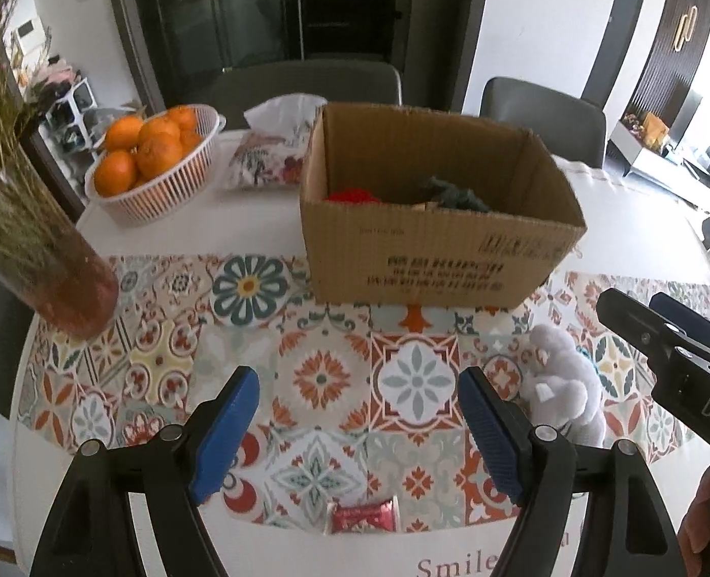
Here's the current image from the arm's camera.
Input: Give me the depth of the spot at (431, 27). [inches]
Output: 40.7 inches.
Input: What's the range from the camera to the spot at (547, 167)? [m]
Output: 0.253 metres.
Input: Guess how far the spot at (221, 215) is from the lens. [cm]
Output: 39.9 centimetres.
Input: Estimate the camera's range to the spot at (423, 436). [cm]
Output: 26.2 centimetres.
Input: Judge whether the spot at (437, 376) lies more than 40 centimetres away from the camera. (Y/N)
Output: N.
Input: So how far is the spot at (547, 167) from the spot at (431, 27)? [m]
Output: 1.342 metres.
